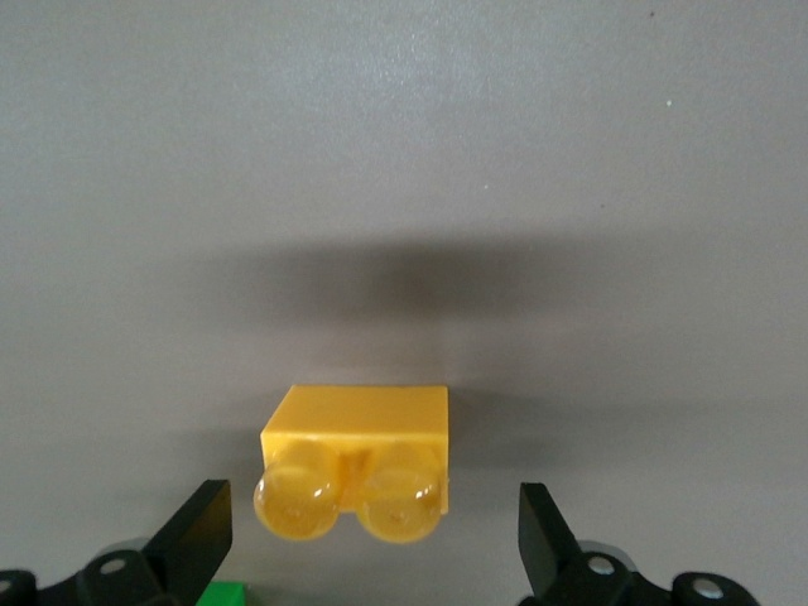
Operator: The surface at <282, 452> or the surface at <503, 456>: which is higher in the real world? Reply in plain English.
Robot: It's the surface at <282, 452>.
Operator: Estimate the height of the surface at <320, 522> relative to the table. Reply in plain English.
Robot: It's 0.054 m up.
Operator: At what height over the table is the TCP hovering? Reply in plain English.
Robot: I'd estimate 0.039 m.
